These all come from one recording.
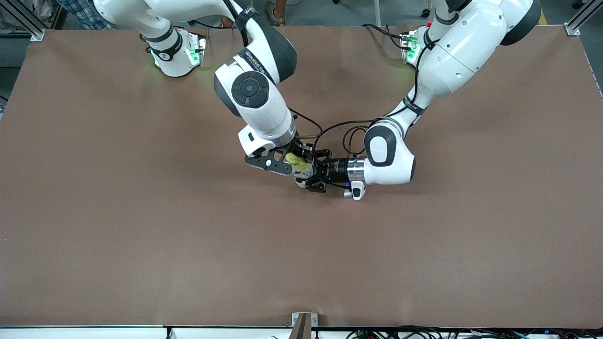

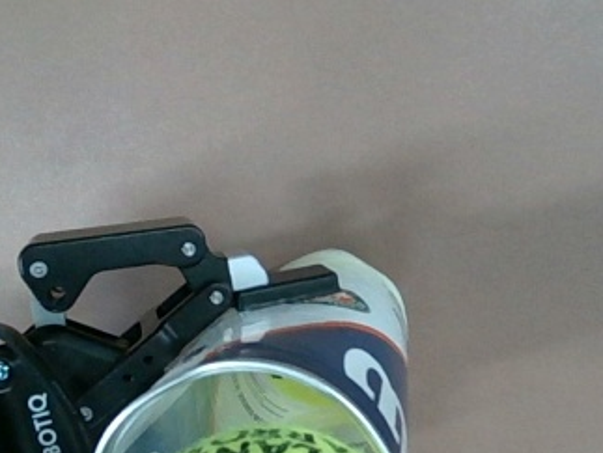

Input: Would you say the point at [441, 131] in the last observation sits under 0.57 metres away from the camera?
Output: Yes.
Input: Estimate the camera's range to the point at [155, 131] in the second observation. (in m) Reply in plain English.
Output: Around 0.385 metres.
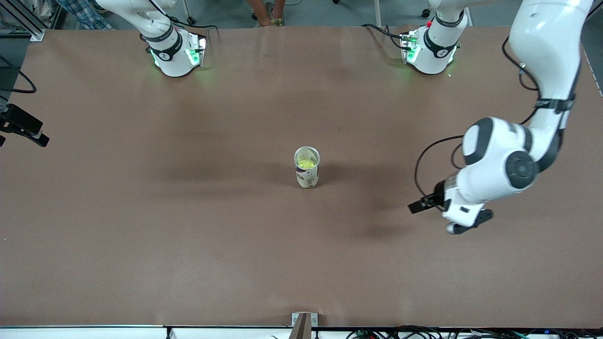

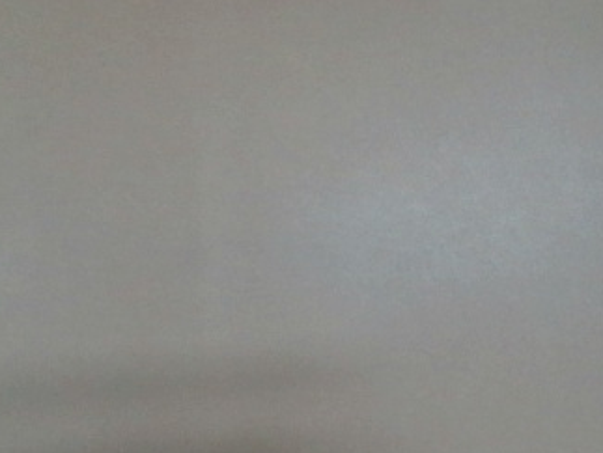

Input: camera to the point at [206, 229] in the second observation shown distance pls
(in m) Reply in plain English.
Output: Estimated at 0.388 metres.
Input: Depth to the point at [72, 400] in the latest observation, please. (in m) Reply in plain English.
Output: 0.644 metres, roughly.
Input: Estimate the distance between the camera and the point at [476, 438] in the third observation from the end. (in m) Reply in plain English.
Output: 0.382 metres from the camera.
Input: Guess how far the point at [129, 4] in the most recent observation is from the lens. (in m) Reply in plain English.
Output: The camera is 0.665 metres from the point at [129, 4] in the most recent observation.
